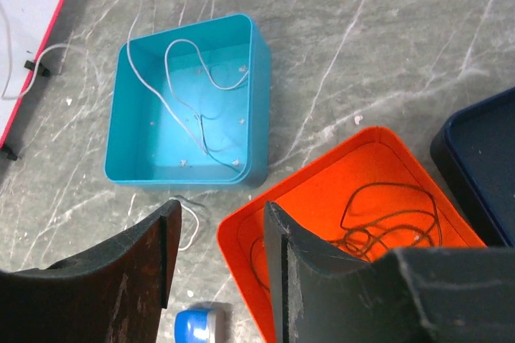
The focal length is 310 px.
Prompt: you're the gripper. is the orange tray seen at <372, 158> less than 35 cm from your fingertips? Return a boolean.
Response: True

Prompt: Question for the scene: gripper goes 6.1 cm ahead in its facing direction — is the dark blue tray seen at <481, 142> still beyond it? Return a boolean.
Response: True

Prompt: Right or left: which way to slide the gripper toward the dark blue tray seen at <481, 142>?
Response: Going by the photo, right.

